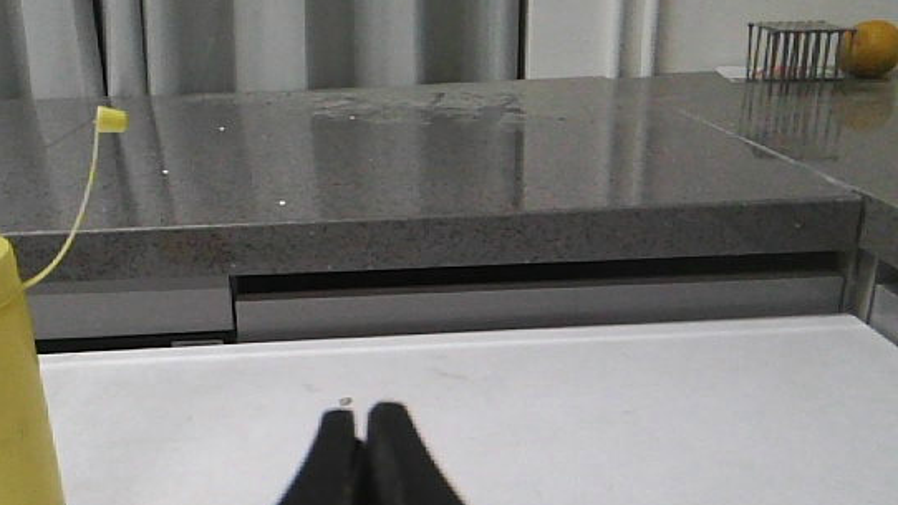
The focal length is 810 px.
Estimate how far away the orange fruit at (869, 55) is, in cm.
101.2
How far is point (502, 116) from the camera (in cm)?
91.7
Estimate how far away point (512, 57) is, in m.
1.179
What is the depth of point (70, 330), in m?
0.619
